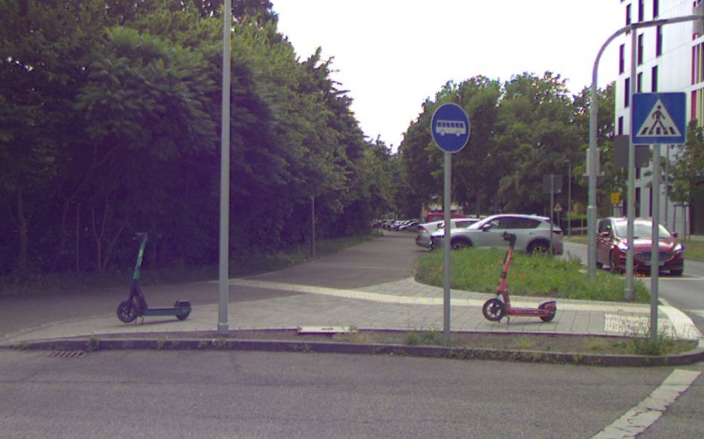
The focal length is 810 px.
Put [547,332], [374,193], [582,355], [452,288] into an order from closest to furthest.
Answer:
[582,355], [547,332], [452,288], [374,193]

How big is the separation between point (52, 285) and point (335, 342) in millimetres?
7777

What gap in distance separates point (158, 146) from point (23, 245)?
3.82 meters

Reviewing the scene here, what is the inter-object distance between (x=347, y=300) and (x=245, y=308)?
2017mm

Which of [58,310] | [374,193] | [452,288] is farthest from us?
[374,193]

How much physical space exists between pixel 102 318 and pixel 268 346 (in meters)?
3.19

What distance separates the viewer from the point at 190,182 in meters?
19.2

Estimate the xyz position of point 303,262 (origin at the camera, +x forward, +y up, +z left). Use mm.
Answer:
(21421, -1115, 1311)

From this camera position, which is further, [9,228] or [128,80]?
[9,228]

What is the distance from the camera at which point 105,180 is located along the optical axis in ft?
55.5

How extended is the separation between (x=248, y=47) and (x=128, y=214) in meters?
4.54

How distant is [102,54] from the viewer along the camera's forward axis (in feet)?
48.6

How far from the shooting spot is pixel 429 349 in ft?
32.1

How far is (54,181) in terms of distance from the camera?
1703cm

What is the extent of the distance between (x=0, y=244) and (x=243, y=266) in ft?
18.7

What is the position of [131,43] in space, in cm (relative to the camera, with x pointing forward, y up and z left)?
(1523, 331, 428)

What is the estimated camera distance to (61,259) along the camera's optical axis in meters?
18.0

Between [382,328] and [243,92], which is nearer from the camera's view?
[382,328]

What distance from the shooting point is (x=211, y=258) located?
20.8m

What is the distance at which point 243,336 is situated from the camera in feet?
32.8

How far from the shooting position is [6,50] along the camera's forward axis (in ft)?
46.4

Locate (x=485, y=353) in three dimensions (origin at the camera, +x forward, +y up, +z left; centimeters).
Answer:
(967, -147, -149)

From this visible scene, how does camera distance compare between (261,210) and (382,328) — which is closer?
(382,328)
